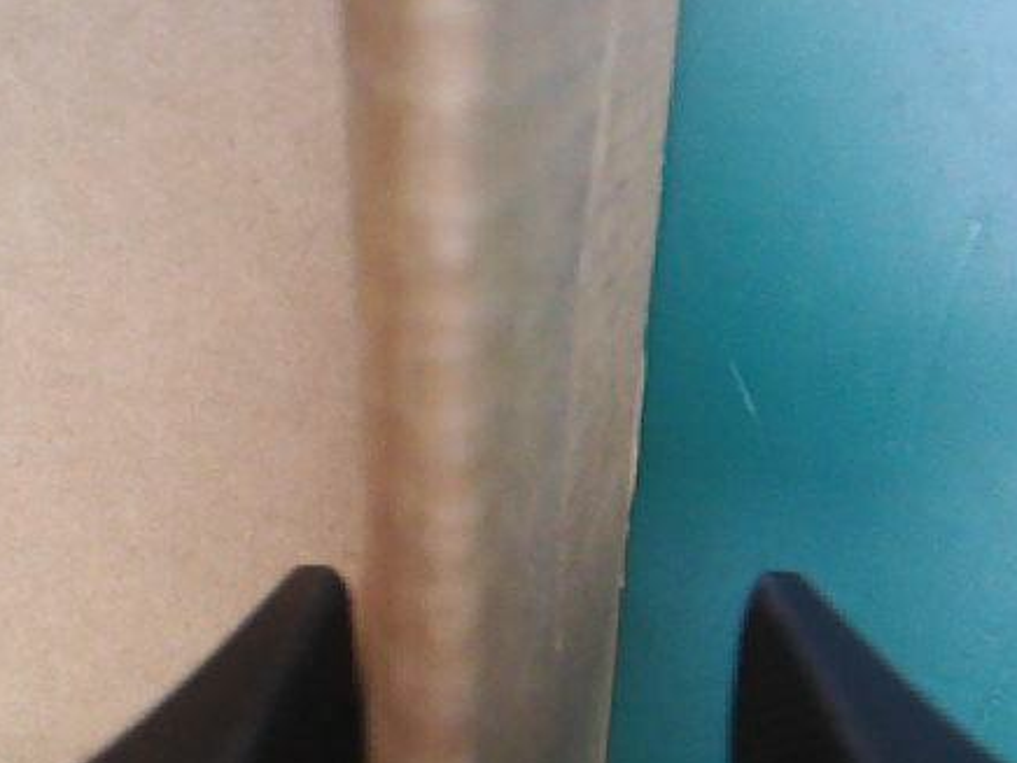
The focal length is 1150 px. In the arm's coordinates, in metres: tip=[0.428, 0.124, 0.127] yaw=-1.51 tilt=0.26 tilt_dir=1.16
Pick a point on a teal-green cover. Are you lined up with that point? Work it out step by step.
Teal-green cover: at (964, 344)
Spot straight below the gripper: (609, 516)
Offset right in the image: about 0.044 m
Offset up in the image: about 0.026 m
Image right, in the arm's axes = (cos(yaw), sin(yaw)) = (cos(-1.51), sin(-1.51)) = (0.061, -0.998)
Image up, in the arm's axes = (-sin(yaw), cos(yaw)) = (0.998, 0.061)
Move = offset right * image right + offset up * image up = 0.044 * (0.061, -0.998) + 0.026 * (0.998, 0.061) = (0.029, -0.042) m
New position = tip + move = (0.428, 0.124) + (0.029, -0.042) = (0.457, 0.082) m
Length of the move = sqrt(0.029^2 + (-0.042)^2) = 0.051 m
Lined up (within 0.02 m)? 0.051 >= 0.02, so no
